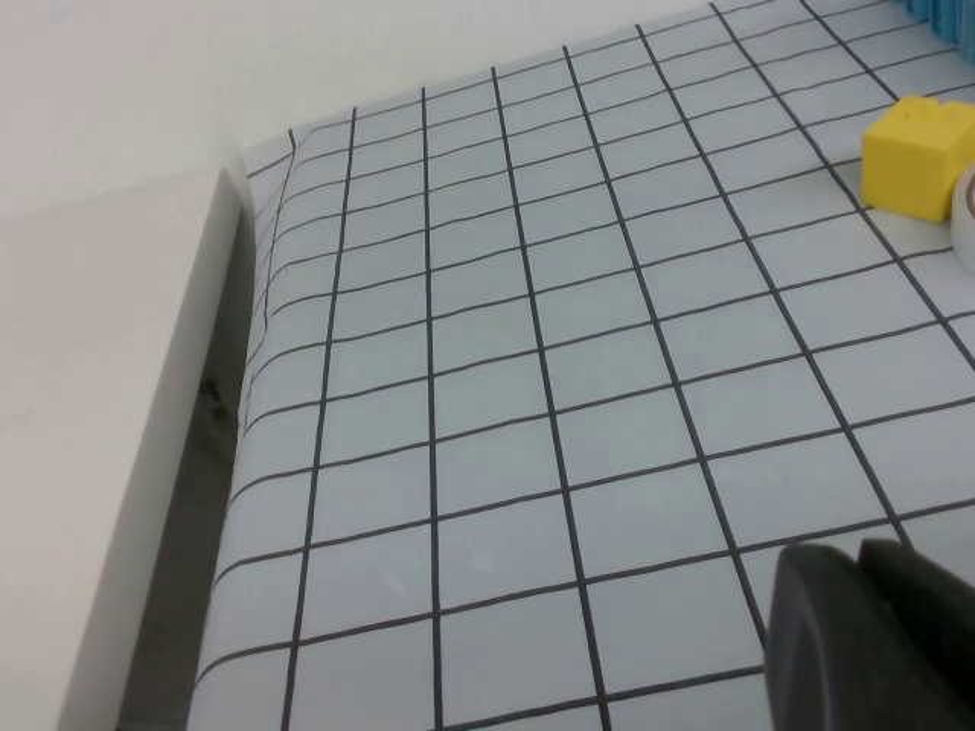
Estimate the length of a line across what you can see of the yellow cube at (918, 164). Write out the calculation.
Physical size ≈ 4.9 cm
Edge pixels: (918, 96), (918, 218)
Size in the image = 218 − 96 = 122 px
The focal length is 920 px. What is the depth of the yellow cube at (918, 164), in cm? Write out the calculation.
Distance from the camera = focal length × physical size / size in the image = 920 × 4.9 / 122 = 37.0 cm
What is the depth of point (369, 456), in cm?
35.7
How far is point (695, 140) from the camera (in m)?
0.473
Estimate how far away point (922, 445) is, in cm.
29.5
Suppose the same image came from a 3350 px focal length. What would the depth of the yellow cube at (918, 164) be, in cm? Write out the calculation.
Distance from the camera = focal length × physical size / size in the image = 3350 × 4.9 / 122 = 134.5 cm
